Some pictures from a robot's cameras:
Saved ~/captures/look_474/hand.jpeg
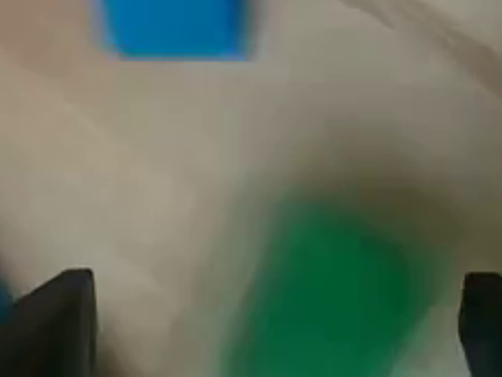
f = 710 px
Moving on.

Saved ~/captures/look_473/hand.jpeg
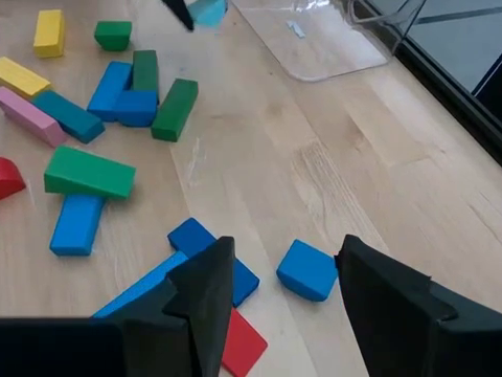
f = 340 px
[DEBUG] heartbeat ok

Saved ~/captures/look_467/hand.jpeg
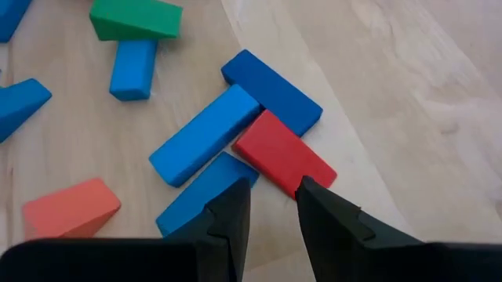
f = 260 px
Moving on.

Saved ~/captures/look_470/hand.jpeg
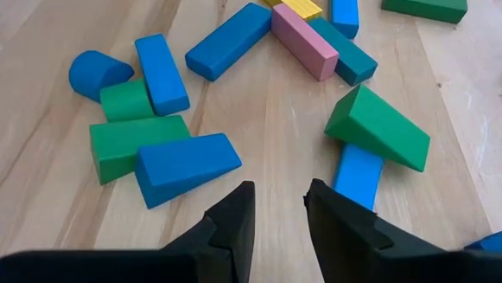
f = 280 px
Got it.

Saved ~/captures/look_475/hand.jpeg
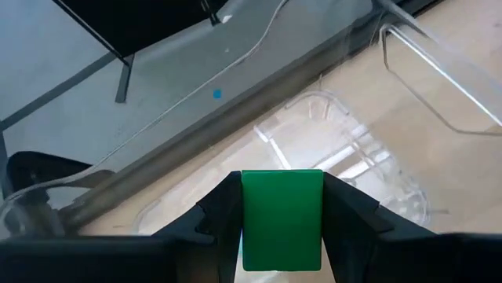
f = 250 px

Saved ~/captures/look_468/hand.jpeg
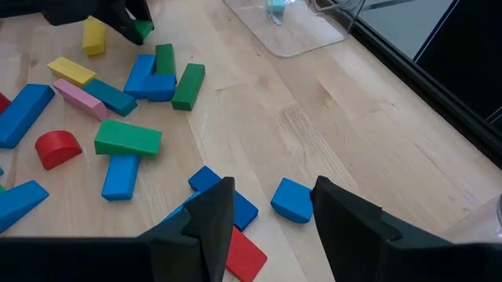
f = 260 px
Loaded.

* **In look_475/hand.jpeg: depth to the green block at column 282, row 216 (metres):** 0.09
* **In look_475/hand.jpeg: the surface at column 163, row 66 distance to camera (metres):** 1.33
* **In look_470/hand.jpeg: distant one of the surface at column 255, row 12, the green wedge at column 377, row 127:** surface at column 255, row 12
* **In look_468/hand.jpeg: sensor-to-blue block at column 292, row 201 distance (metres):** 0.23
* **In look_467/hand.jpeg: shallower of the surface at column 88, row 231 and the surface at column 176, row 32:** surface at column 88, row 231
